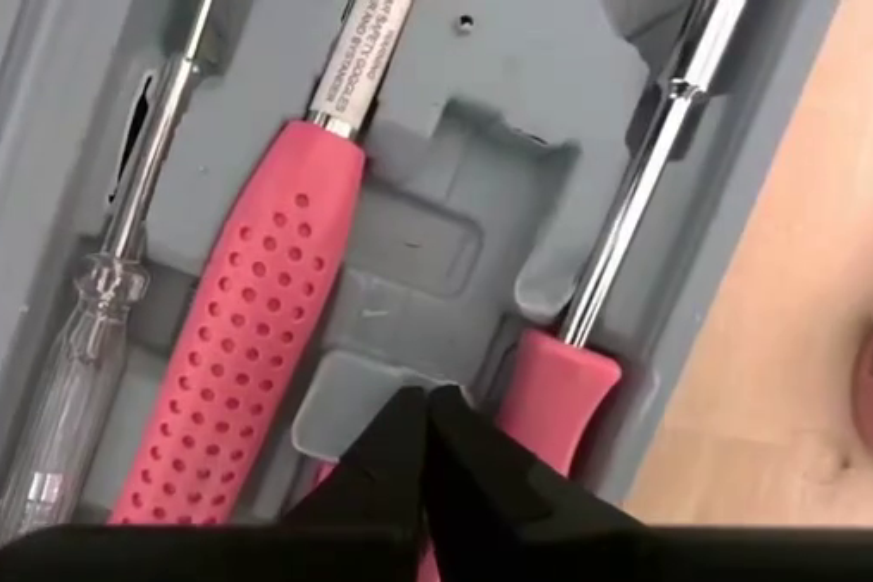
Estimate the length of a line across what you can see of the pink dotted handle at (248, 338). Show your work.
Actual size ≈ 2.1 cm
Opposite edges: (190, 314), (298, 359)
Size in the image = √((298 - 190)² + (359 - 314)²) = 117 px
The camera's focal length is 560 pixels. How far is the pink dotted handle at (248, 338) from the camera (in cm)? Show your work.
Distance = focal length · actual size / size in the image = 560 · 2.1 / 117 = 10.1 cm
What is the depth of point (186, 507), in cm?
10.4
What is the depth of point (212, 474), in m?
0.10
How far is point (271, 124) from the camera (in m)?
0.10
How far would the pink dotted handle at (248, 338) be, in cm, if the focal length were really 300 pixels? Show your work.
Distance = focal length · actual size / size in the image = 300 · 2.1 / 117 = 5.4 cm
